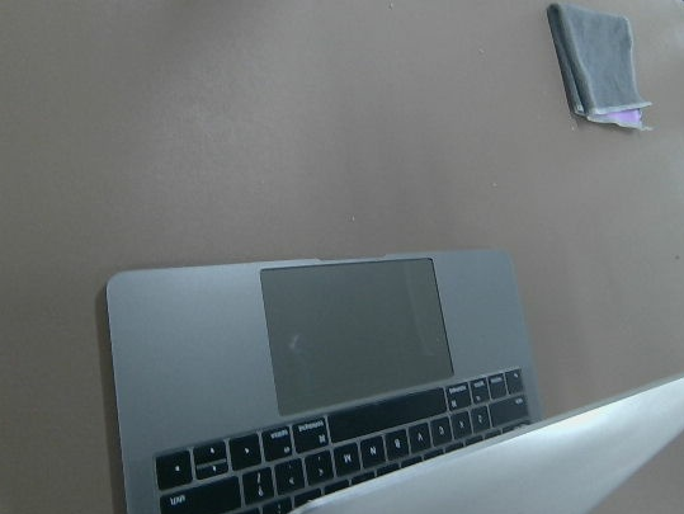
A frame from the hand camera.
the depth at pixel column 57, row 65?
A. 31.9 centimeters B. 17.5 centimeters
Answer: A.
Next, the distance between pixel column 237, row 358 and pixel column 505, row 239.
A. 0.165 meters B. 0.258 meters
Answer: B.
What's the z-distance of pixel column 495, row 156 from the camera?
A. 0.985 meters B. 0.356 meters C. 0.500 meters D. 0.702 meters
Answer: C.
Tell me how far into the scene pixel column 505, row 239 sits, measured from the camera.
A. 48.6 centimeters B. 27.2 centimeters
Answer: A.
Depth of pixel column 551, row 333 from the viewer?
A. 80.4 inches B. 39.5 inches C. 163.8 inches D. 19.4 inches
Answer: D.
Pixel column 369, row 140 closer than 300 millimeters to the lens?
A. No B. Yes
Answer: A.
